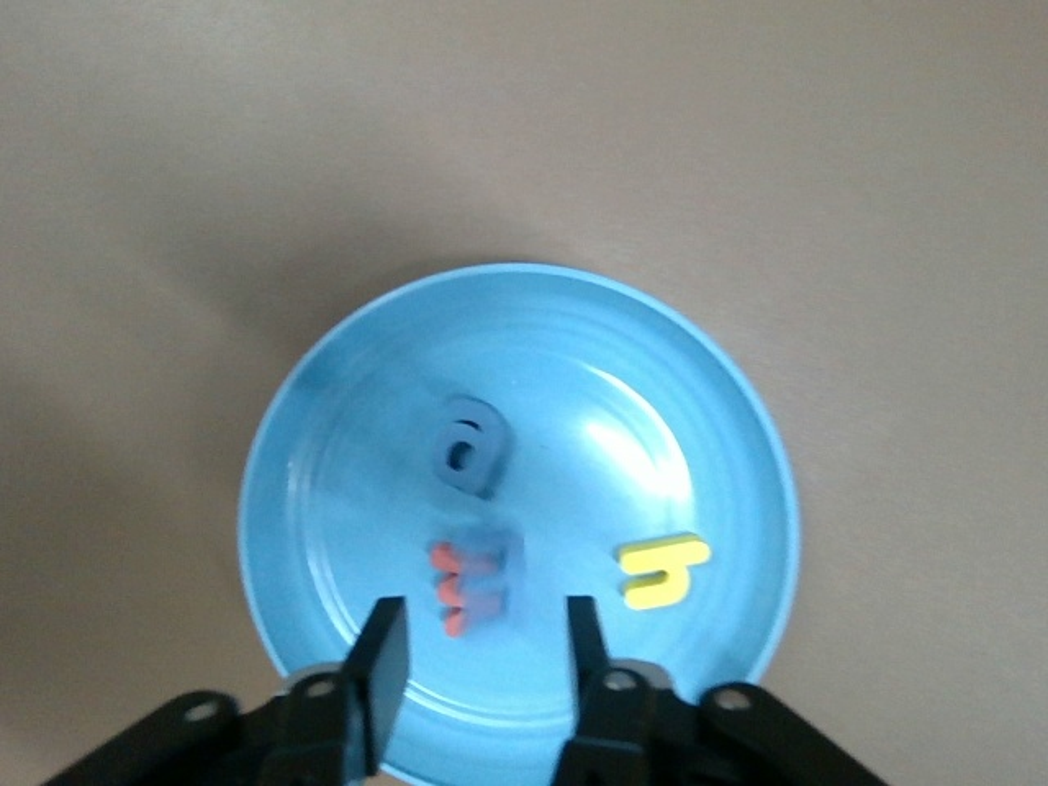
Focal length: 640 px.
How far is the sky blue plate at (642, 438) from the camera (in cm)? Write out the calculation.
Actual span ≈ 19.4 cm
Edges: (262, 638), (756, 396)
Span in the image = √((756 - 262)² + (638 - 396)²) = 550 px
Depth = focal length · actual span / span in the image = 640 · 19.4 / 550 = 22.6 cm
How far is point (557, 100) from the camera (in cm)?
22.9
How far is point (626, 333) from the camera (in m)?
0.226
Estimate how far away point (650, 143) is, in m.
0.230
